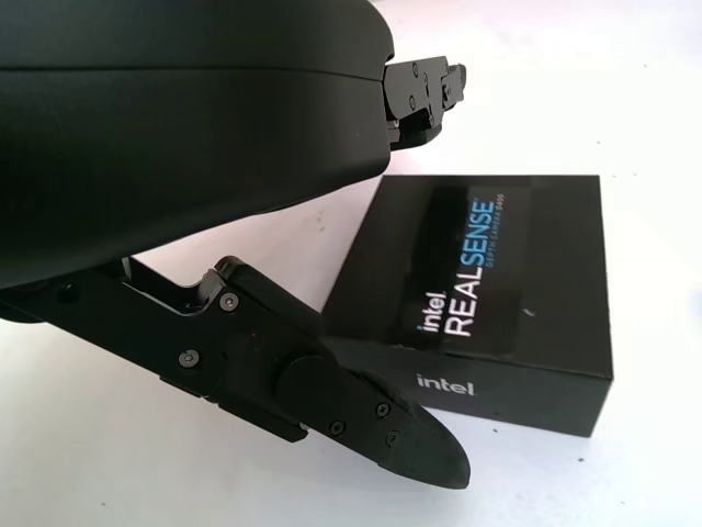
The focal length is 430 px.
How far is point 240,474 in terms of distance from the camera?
0.178m

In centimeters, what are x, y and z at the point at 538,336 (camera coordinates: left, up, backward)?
(-5.8, -2.4, -13.3)

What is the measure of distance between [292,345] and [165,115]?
51mm

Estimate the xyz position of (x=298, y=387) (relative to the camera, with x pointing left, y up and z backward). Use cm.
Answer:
(1.1, -2.6, -8.8)

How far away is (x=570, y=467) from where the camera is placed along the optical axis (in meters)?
0.146

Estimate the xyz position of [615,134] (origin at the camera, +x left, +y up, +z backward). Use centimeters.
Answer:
(-15.3, 7.2, -24.5)

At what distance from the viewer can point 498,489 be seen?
14.8 centimetres

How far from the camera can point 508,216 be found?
6.83 inches

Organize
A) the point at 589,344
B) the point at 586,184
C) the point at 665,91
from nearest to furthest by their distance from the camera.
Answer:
the point at 589,344, the point at 586,184, the point at 665,91

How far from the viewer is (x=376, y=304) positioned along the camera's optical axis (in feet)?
0.518

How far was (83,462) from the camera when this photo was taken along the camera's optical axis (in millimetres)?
203

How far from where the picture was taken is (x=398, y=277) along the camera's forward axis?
16.5cm

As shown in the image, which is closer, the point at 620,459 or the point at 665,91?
the point at 620,459

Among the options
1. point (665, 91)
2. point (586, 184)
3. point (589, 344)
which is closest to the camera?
point (589, 344)

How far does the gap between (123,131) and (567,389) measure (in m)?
0.133

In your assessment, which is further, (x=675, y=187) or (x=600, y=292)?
(x=675, y=187)

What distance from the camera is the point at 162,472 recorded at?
0.188 metres

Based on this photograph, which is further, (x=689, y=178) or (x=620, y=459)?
(x=689, y=178)

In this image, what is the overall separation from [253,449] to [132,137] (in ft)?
0.541

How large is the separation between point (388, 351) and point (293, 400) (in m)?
0.064

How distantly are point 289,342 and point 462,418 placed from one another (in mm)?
107

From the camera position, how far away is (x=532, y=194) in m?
0.179

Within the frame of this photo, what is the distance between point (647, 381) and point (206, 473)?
178mm
